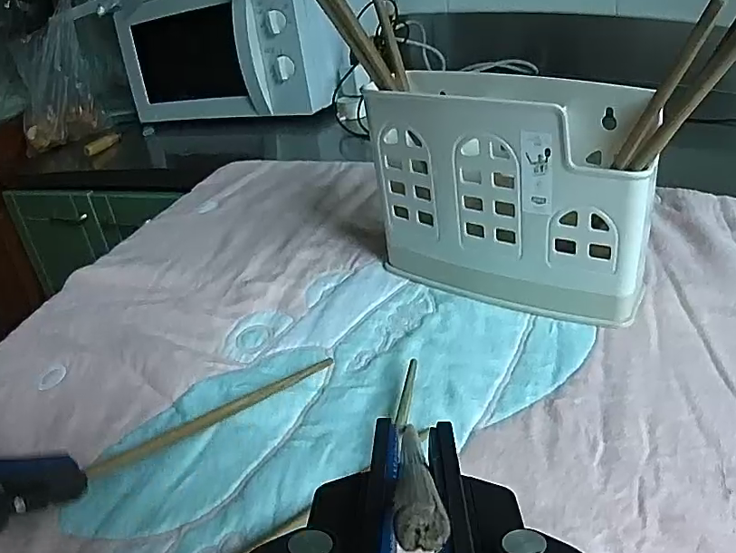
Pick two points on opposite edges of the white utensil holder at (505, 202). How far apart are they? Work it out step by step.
Physical size ≈ 15.9 cm
Edges: (491, 302), (517, 74)
Size in pixels = sqrt((517 - 491)^2 + (302 - 74)^2) = 229 px
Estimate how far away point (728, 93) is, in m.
0.846
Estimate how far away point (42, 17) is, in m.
1.091
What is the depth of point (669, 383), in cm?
30.0
